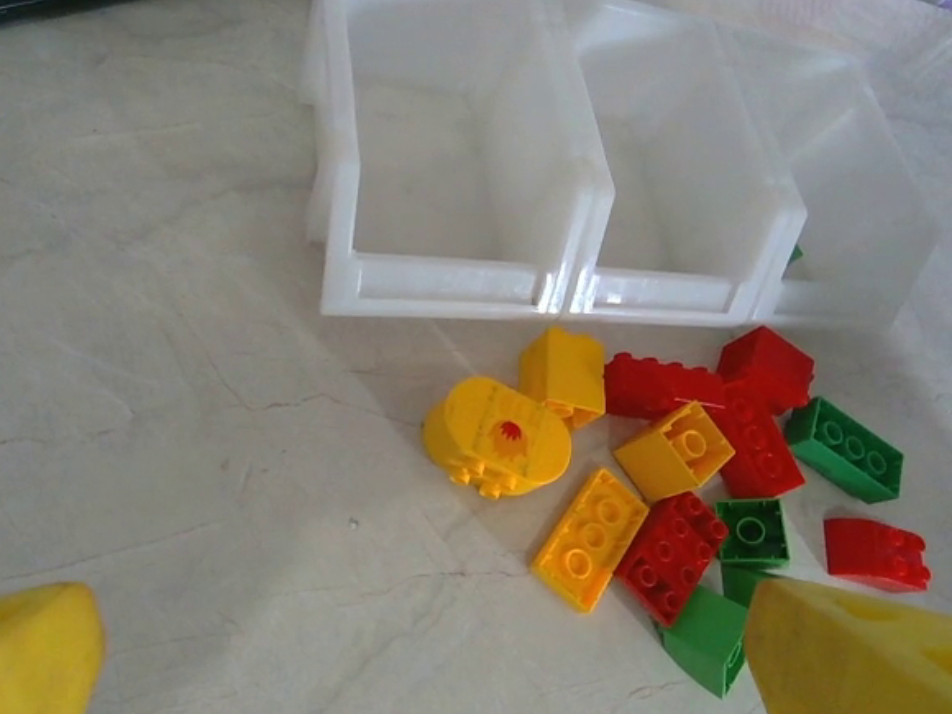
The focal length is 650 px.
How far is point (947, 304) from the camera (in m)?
0.487
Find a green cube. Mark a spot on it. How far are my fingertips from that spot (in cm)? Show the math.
Where the fingertips would meet: pixel (422, 617), depth ≈ 9.3 cm
Green cube: pixel (826, 437), depth ≈ 36.2 cm
Ahead = object depth − fingertip depth = 36.2 − 9.3 = 26.9 cm
Right of the fingertips ≈ 23.1 cm
Down from the fingertips ≈ 0.1 cm
Distance = √(ahead² + right² + down²) = √(26.9² + 23.1² + 0.1²) = 35.5 cm
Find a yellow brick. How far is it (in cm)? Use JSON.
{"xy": [578, 560], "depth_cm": 29.9}
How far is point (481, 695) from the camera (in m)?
0.272
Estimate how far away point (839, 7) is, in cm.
61.9
